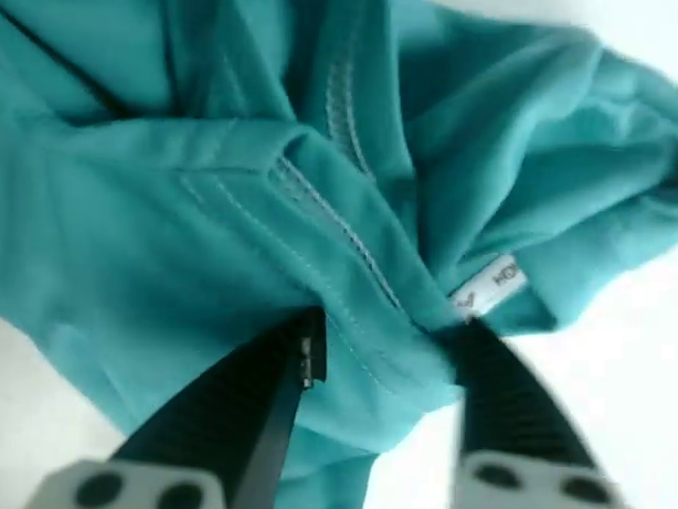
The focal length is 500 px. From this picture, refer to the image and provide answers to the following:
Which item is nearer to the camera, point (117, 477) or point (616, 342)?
point (117, 477)

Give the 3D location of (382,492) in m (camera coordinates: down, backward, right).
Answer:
(0.084, -0.178, 0.015)

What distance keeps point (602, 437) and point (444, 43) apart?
141 millimetres

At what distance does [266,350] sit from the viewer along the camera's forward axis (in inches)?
4.55

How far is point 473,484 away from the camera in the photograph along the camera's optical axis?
0.074 metres

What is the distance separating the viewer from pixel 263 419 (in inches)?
3.67

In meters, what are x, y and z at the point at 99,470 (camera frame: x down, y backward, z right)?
(0.032, -0.075, -0.035)

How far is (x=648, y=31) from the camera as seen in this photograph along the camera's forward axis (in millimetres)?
130

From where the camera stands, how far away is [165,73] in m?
0.121

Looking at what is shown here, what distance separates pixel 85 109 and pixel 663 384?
0.629 feet

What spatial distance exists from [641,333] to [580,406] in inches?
1.22

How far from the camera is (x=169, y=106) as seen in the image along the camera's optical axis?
0.125m

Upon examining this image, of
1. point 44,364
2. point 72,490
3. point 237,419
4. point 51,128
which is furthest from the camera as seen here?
point 44,364

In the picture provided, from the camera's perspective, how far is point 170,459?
81mm

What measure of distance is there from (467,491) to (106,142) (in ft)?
0.338

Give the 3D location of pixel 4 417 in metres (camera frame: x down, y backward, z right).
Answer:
(0.052, -0.160, -0.107)

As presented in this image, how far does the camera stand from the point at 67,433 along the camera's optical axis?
16.4 centimetres

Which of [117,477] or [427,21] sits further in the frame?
[427,21]

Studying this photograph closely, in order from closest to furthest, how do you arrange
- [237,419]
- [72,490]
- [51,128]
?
[72,490]
[237,419]
[51,128]

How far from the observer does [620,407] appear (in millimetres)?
170

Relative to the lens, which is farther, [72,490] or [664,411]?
[664,411]

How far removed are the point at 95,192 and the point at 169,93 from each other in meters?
0.030

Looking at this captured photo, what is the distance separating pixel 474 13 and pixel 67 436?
0.574 ft
